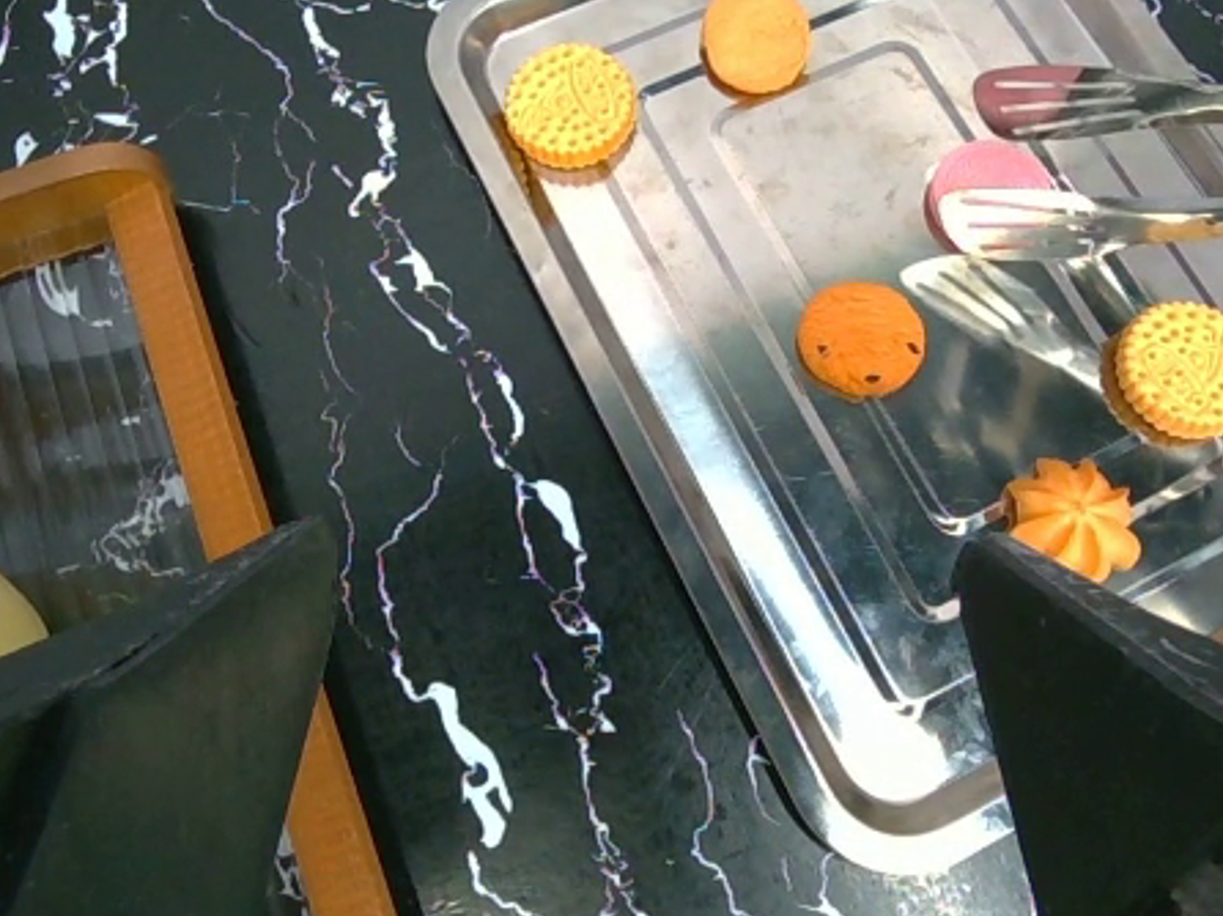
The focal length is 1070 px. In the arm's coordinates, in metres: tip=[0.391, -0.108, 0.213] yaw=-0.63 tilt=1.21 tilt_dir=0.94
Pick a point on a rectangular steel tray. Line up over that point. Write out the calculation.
Rectangular steel tray: pixel (813, 511)
Where the gripper would land: (643, 700)
Gap right in the image: about 0.056 m
Gap up in the image: about 0.063 m
Image right, in the arm's axes = (cos(yaw), sin(yaw)) = (cos(-0.63), sin(-0.63)) = (0.808, -0.589)
Image up, in the arm's axes = (-sin(yaw), cos(yaw)) = (0.589, 0.808)
Move = gap right * image right + gap up * image up = 0.056 * (0.808, -0.589) + 0.063 * (0.589, 0.808) = (0.082, 0.018) m
New position = tip + move = (0.391, -0.108) + (0.082, 0.018) = (0.473, -0.090) m
Length of the move = sqrt(0.082^2 + 0.018^2) = 0.084 m
Already lined up (within 0.02 m)? 0.084 >= 0.02, so no
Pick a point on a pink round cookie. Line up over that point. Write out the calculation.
Pink round cookie: pixel (983, 165)
Where the gripper would land: (643, 700)
Gap right in the image: about 0.122 m
Gap up in the image: about 0.193 m
Image right, in the arm's axes = (cos(yaw), sin(yaw)) = (cos(-0.63), sin(-0.63)) = (0.808, -0.589)
Image up, in the arm's axes = (-sin(yaw), cos(yaw)) = (0.589, 0.808)
Move = gap right * image right + gap up * image up = 0.122 * (0.808, -0.589) + 0.193 * (0.589, 0.808) = (0.212, 0.084) m
New position = tip + move = (0.391, -0.108) + (0.212, 0.084) = (0.603, -0.024) m
Length of the move = sqrt(0.212^2 + 0.084^2) = 0.228 m
Already lined up (within 0.02 m)? 0.228 >= 0.02, so no
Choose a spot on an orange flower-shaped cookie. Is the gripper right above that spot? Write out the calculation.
Orange flower-shaped cookie: pixel (1068, 511)
Where the gripper would land: (643, 700)
Gap right in the image: about 0.136 m
Gap up in the image: about 0.061 m
Image right, in the arm's axes = (cos(yaw), sin(yaw)) = (cos(-0.63), sin(-0.63)) = (0.808, -0.589)
Image up, in the arm's axes = (-sin(yaw), cos(yaw)) = (0.589, 0.808)
Move = gap right * image right + gap up * image up = 0.136 * (0.808, -0.589) + 0.061 * (0.589, 0.808) = (0.146, -0.031) m
New position = tip + move = (0.391, -0.108) + (0.146, -0.031) = (0.537, -0.139) m
Length of the move = sqrt(0.146^2 + (-0.031)^2) = 0.149 m
Lined up (within 0.02 m)? 0.149 >= 0.02, so no
